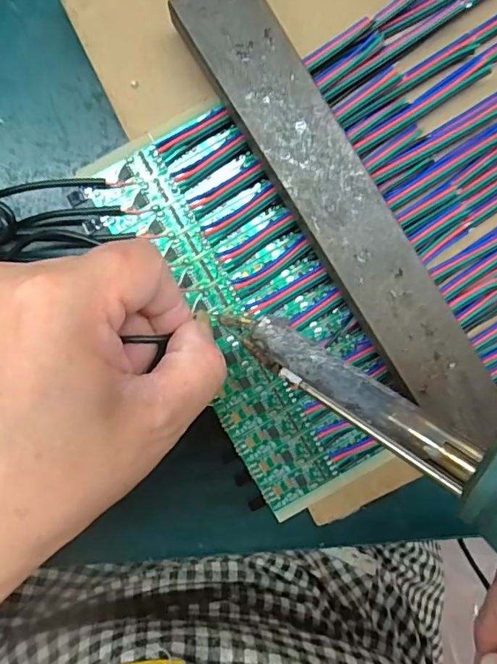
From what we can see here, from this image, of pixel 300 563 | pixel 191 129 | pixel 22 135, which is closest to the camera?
pixel 191 129

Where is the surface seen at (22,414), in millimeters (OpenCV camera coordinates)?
(-60, 22, 131)

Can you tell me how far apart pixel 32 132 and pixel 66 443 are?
16.3 centimetres

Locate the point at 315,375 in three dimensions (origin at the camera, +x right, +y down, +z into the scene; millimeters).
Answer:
(22, 14, 162)

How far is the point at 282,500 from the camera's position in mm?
210

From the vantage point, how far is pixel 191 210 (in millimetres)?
202

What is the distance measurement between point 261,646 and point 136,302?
0.497ft

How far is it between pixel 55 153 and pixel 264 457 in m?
0.167

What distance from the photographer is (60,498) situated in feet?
0.452

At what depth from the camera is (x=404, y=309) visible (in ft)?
0.617

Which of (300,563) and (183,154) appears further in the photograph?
(300,563)

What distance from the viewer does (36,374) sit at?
131mm

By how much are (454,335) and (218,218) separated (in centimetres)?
10.3

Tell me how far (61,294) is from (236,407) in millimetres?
95

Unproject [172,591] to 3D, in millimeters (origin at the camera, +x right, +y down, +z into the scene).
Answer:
(-43, 147, 279)

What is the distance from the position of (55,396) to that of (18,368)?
0.039 ft

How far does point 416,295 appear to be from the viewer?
0.188 m

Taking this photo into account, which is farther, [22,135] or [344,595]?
[344,595]

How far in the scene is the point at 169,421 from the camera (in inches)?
6.22

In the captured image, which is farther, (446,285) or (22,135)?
(22,135)

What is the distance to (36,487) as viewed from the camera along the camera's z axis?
0.443 ft

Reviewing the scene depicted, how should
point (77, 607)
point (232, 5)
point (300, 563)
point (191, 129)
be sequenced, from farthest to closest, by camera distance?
point (300, 563), point (77, 607), point (191, 129), point (232, 5)

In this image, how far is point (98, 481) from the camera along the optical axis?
0.143 meters
